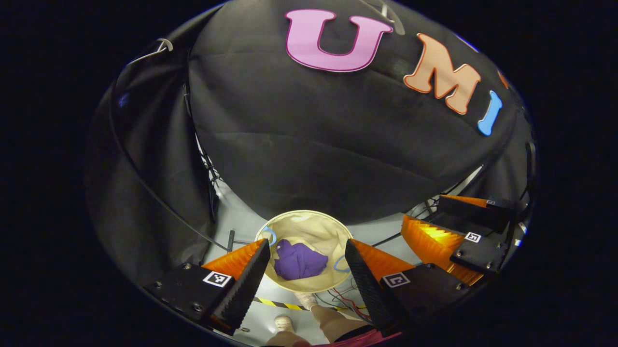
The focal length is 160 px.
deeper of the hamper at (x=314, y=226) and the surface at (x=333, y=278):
hamper at (x=314, y=226)
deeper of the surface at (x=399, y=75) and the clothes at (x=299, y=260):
clothes at (x=299, y=260)
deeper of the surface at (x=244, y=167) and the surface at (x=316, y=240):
surface at (x=316, y=240)
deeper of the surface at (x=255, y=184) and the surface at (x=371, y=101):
surface at (x=255, y=184)
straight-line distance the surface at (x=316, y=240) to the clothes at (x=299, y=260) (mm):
160
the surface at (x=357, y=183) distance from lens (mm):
633
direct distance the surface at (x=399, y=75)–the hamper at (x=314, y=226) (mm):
715
